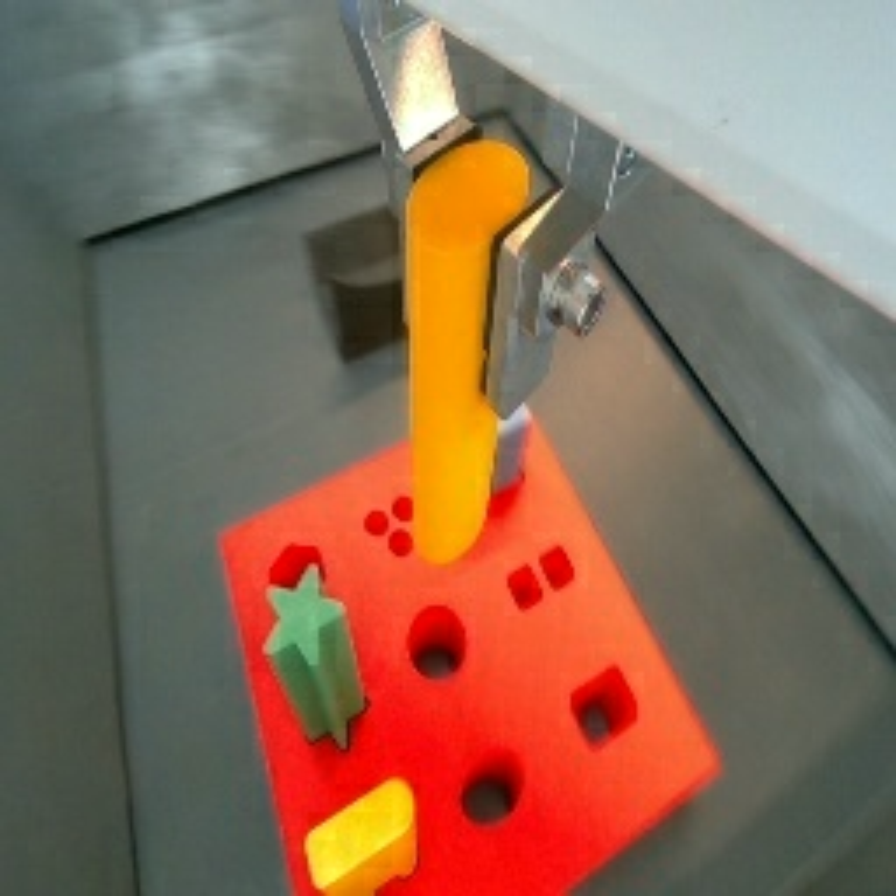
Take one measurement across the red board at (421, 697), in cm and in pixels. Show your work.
Physical span ≈ 22.8 cm
Endpoints: (270, 773), (627, 595)
Apparent span = √((627 − 270)² + (773 − 595)²) = 399 px
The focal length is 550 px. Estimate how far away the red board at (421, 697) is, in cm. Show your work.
Depth = focal length × physical span / apparent span = 550 × 22.8 / 399 = 31.4 cm
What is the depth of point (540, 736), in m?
0.31
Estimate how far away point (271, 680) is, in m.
0.32
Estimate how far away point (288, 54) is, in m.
0.60
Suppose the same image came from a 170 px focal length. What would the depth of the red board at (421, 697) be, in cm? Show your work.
Depth = focal length × physical span / apparent span = 170 × 22.8 / 399 = 9.7 cm
